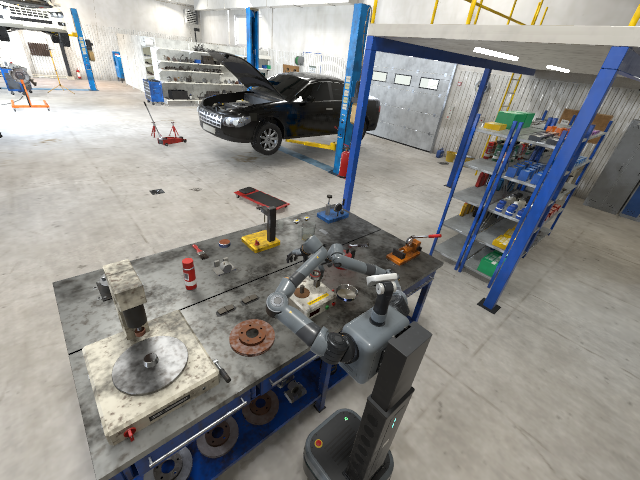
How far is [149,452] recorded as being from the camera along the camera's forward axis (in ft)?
3.857

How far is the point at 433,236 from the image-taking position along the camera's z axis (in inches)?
93.45

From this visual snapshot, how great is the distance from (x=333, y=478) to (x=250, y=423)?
1.937 feet

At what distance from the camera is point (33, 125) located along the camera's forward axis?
7.826m

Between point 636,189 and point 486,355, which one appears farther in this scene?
point 636,189

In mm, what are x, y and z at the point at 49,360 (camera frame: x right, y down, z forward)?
(-2098, 935, 2368)

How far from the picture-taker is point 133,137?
7807mm

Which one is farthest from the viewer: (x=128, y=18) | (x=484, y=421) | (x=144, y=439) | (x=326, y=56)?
(x=128, y=18)

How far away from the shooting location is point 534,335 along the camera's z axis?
10.295ft

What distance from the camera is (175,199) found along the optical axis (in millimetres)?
4996

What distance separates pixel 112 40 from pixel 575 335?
72.068 ft

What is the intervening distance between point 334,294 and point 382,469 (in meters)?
1.016

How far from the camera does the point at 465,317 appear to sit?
3266 millimetres

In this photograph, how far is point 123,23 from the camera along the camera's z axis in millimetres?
16055

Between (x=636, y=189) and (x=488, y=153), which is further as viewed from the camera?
(x=636, y=189)

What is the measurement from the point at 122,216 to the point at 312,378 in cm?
373.4

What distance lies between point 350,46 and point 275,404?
237.92 inches

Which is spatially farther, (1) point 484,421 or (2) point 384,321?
(1) point 484,421

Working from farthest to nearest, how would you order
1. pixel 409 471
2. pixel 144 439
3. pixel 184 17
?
pixel 184 17 → pixel 409 471 → pixel 144 439

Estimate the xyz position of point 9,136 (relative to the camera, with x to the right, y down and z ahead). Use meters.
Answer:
(-7.002, -2.334, 6.885)

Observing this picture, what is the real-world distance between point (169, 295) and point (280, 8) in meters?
15.030

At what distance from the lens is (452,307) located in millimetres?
3384

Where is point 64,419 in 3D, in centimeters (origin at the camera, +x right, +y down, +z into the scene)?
(-169.2, 118.9, 202.2)
